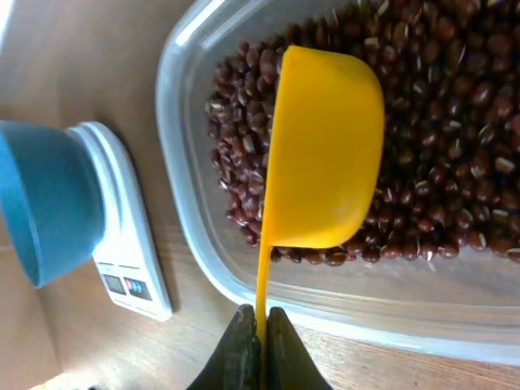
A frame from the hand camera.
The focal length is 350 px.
Gripper fingertips — closer to the yellow scoop seen at [327, 133] or the white scale seen at [125, 258]?
yellow scoop

How far must I push the gripper forward so the fingertips line up with the teal-blue bowl seen at [41, 166] in centimetres? Number only.
20.6

how much to nudge the hand left or right for the teal-blue bowl seen at [41, 166]
(Unit: centimetres)
19.1 left

